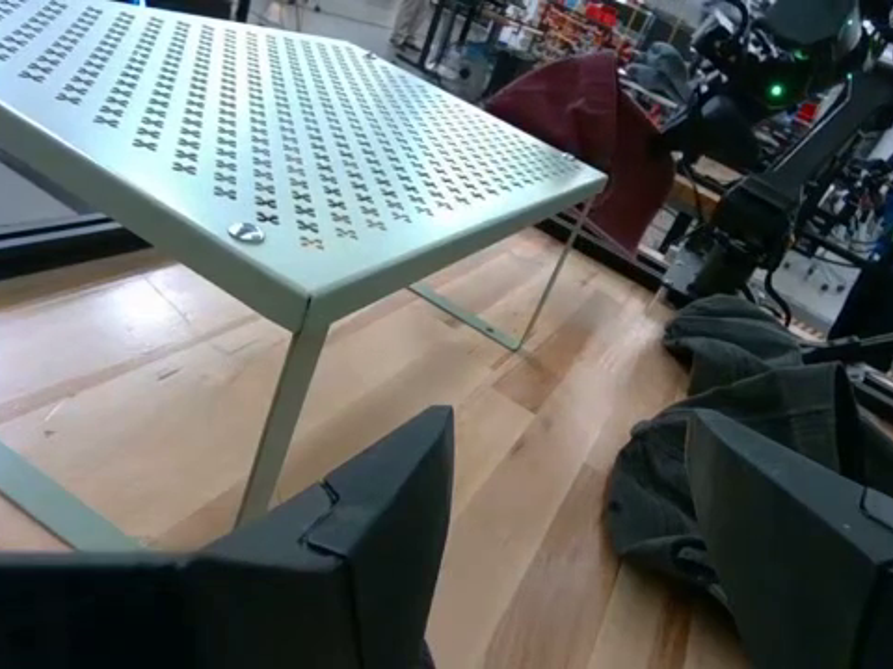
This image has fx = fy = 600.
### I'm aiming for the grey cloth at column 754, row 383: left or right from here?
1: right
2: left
1

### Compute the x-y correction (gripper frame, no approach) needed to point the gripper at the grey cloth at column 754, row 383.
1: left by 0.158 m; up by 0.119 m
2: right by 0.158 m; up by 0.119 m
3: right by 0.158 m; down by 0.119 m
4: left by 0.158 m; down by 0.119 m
3

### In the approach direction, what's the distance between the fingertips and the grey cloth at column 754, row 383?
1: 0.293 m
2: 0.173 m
1

